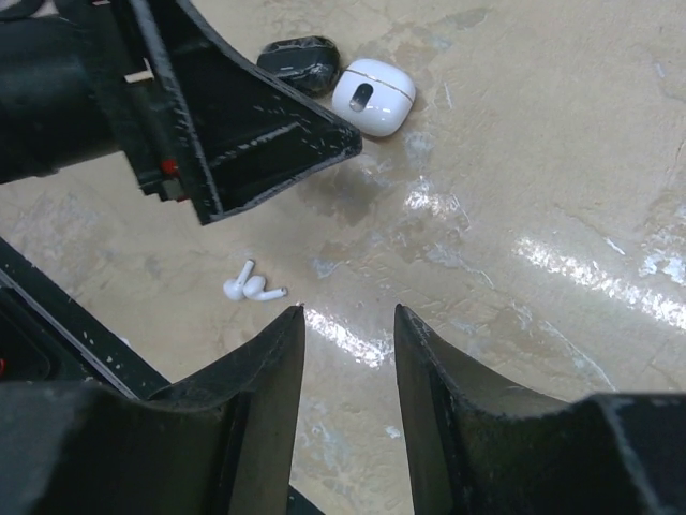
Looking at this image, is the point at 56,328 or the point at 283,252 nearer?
the point at 283,252

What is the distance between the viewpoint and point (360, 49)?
30.1 centimetres

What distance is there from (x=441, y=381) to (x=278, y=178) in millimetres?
134

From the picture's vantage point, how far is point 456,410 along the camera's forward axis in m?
0.060

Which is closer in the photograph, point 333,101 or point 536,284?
point 536,284

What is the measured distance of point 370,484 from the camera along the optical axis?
260 millimetres

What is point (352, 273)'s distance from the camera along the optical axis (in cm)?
28.2

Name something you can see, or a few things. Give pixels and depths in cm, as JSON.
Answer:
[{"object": "case", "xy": [372, 97], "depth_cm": 26.5}, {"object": "earbuds", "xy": [252, 285], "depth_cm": 29.8}]

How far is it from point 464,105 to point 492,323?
0.448ft

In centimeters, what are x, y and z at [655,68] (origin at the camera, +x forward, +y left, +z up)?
(22.6, -16.5, 10.6)

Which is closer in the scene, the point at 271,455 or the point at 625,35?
the point at 271,455

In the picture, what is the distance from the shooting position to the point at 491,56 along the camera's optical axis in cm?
26.3

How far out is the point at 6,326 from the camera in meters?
0.402

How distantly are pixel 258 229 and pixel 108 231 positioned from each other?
0.166m

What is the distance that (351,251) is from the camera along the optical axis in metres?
0.284

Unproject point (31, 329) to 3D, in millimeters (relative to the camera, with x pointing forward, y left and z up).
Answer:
(399, 307, -63)

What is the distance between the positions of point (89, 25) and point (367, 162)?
0.577ft

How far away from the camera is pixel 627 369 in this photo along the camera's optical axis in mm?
215
